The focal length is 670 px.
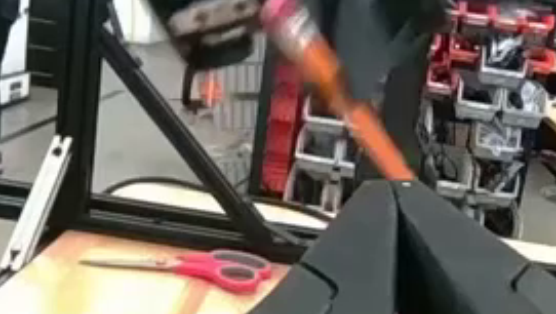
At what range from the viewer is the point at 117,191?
861 millimetres

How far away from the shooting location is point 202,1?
11.16 inches

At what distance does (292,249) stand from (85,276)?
0.218 m

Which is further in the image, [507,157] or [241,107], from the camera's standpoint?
[241,107]

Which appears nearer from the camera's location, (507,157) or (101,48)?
(101,48)

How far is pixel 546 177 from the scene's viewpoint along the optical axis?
358.9 cm

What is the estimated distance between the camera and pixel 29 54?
396.0 cm

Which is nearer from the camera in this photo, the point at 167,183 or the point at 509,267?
the point at 509,267

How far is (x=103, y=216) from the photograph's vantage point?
30.72 inches

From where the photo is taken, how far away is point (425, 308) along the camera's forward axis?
0.262ft

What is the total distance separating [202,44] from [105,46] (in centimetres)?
45.2

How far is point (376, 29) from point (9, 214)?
0.648m

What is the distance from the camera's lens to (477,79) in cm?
217.9

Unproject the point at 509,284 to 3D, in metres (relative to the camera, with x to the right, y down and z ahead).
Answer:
(0.024, 0.013, 0.068)

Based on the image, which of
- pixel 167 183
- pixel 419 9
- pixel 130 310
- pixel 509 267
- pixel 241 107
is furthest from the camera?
pixel 241 107

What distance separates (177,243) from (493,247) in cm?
70.4

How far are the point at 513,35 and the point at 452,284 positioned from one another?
2.232 meters

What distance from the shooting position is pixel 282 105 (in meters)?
2.581

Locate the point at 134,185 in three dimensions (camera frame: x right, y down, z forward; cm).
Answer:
(-18.7, 3.6, 89.7)

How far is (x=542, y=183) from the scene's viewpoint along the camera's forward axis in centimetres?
349.7

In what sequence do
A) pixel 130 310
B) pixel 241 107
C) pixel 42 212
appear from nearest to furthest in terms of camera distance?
1. pixel 130 310
2. pixel 42 212
3. pixel 241 107

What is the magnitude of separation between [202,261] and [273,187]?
6.327ft

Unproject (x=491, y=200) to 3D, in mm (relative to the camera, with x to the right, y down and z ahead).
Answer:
(720, 143, 2220)
